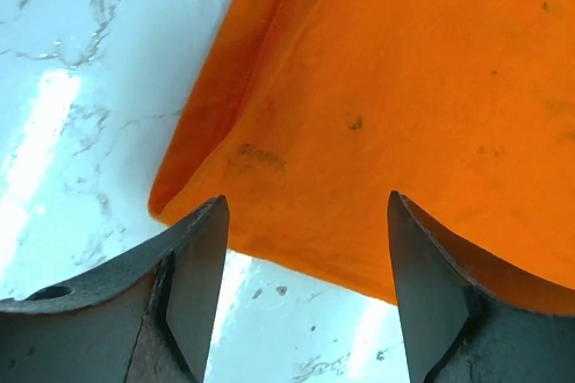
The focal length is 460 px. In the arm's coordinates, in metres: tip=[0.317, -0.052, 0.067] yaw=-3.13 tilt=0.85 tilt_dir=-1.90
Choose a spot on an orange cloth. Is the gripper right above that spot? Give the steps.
Orange cloth: pixel (452, 40)
Where the gripper would land: (263, 183)
Error right in the picture ≈ 0.096 m
Error up in the picture ≈ 0.066 m
Picture right, in the arm's axes = (cos(yaw), sin(yaw)) = (cos(-3.13), sin(-3.13)) = (-1.000, -0.012)
Picture up, in the arm's axes = (-sin(yaw), cos(yaw)) = (0.012, -1.000)
Move = error right * picture right + error up * picture up = 0.096 * (-1.000, -0.012) + 0.066 * (0.012, -1.000) = (-0.095, -0.067) m
Target = tip + move = (0.317, -0.052) + (-0.095, -0.067) = (0.222, -0.119) m
Length of the move = sqrt((-0.095)^2 + (-0.067)^2) = 0.116 m
Lined up (within 0.02 m)? 0.116 >= 0.02, so no
